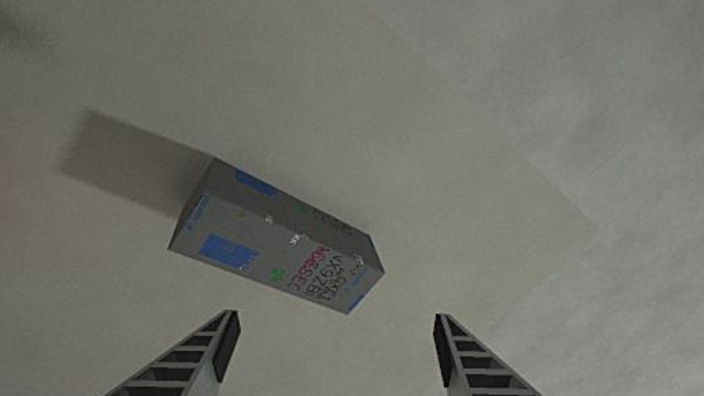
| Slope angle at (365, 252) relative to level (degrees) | 90 |
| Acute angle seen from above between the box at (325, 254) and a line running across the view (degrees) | 37 |
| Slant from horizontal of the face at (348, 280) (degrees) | 0 |
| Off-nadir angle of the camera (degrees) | 33 |
